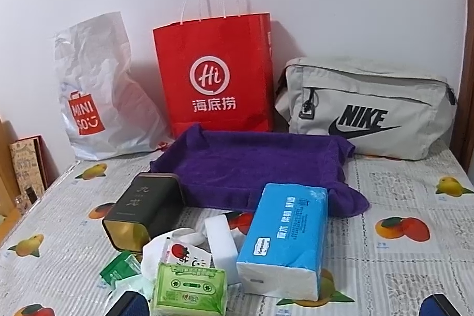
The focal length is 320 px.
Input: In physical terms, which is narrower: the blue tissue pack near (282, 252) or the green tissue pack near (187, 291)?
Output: green tissue pack
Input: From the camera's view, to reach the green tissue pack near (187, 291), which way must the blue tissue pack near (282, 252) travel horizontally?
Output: left
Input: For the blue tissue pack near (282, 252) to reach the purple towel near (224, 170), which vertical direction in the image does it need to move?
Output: up
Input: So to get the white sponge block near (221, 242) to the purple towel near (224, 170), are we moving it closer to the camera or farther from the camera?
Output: farther
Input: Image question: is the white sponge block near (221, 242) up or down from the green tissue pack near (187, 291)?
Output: up
